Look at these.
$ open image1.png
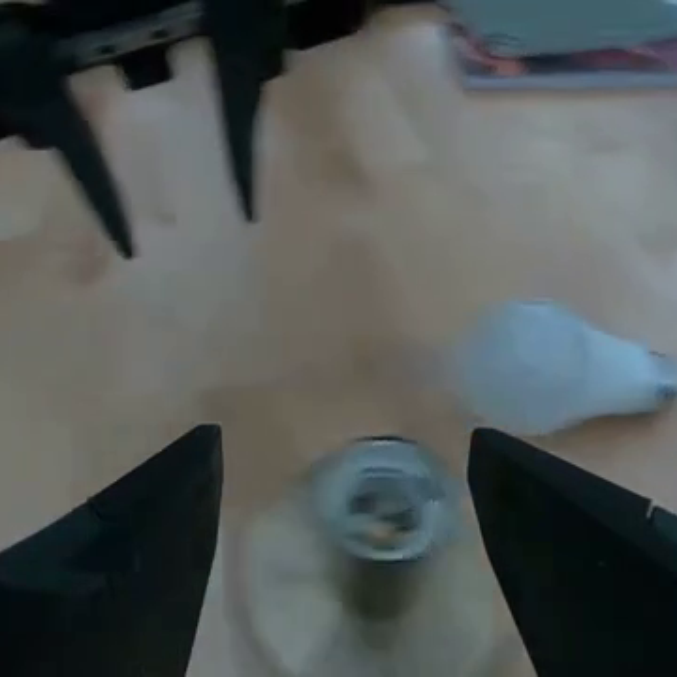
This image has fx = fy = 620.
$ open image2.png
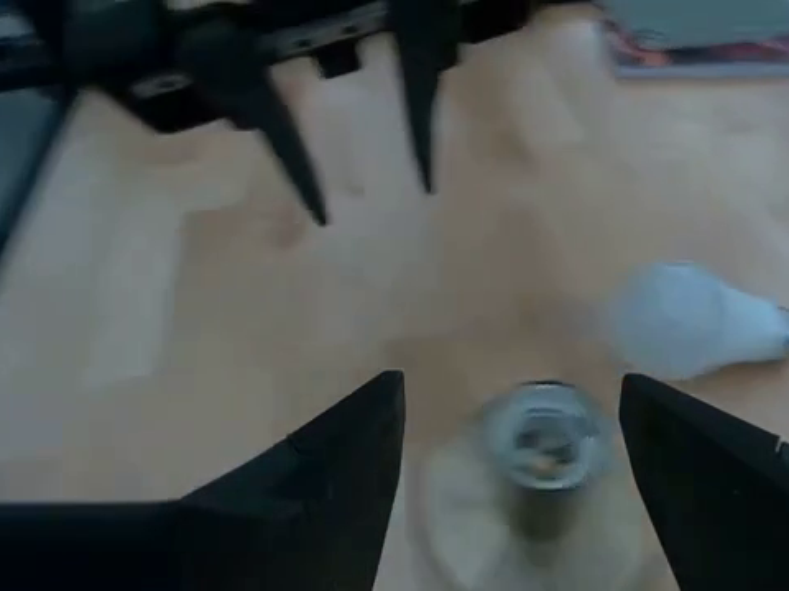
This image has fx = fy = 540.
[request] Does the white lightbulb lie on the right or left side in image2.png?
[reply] Right.
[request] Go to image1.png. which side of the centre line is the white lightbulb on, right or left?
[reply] Right.
